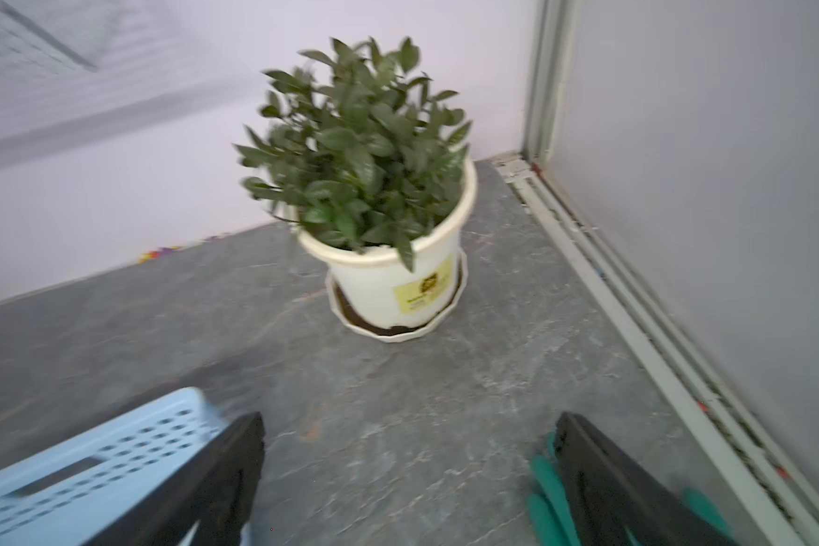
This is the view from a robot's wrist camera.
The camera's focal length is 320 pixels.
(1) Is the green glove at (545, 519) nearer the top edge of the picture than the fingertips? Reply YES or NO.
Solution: NO
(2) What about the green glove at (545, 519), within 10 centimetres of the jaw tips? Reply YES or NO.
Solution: NO
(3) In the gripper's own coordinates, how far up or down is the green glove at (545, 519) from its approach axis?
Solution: down: 17.0 centimetres
